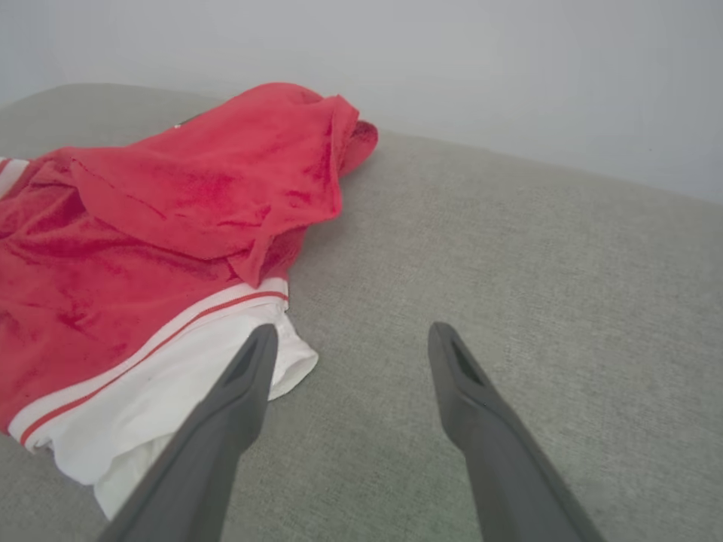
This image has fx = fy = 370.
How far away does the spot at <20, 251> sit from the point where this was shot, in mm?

217 mm, roughly.

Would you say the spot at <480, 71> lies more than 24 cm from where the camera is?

yes

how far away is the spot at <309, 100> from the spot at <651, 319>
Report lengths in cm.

They're about 26.2 cm apart.

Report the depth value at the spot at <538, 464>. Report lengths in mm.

Looks like 65 mm.

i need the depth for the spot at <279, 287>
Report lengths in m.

Depth: 0.212 m.

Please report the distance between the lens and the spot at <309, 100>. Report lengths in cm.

Its depth is about 27.3 cm.

